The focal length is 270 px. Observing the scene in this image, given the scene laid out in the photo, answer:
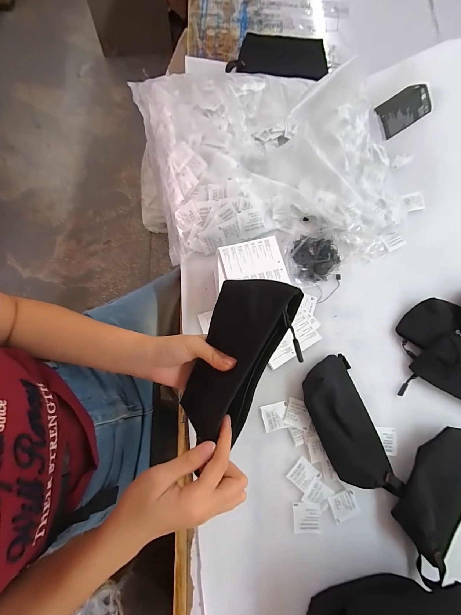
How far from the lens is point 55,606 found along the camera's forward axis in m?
0.218

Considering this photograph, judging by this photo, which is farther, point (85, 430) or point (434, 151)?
point (434, 151)

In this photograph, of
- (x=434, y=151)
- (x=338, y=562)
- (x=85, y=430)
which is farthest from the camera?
(x=434, y=151)

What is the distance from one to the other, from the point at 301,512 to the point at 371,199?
1.780 ft

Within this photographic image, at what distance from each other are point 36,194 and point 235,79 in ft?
4.369

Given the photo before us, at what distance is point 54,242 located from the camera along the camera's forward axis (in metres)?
1.297

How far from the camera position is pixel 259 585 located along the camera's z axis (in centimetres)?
33.9

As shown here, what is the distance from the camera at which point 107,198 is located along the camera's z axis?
1.394m

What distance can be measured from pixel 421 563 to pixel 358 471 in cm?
16.4

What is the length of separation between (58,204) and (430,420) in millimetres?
1718

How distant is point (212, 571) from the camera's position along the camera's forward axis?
1.132ft

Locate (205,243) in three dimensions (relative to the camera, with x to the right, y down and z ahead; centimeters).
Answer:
(-4.3, -10.7, 47.3)

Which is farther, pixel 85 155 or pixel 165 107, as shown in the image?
pixel 85 155

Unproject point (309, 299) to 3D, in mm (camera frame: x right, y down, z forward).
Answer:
(138, -11, 476)

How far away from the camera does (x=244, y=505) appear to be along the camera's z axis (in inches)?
14.76

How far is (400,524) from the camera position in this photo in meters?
0.365

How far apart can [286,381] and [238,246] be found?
0.229 metres

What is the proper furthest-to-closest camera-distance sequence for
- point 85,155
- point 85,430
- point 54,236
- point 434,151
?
point 85,155 > point 54,236 > point 434,151 > point 85,430

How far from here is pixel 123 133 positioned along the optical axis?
151.8 centimetres

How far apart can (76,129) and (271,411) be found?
1885 millimetres

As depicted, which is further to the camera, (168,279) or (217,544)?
(168,279)

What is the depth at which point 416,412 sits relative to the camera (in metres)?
0.429

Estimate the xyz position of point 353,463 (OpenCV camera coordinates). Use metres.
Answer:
(0.176, 0.226, 0.369)
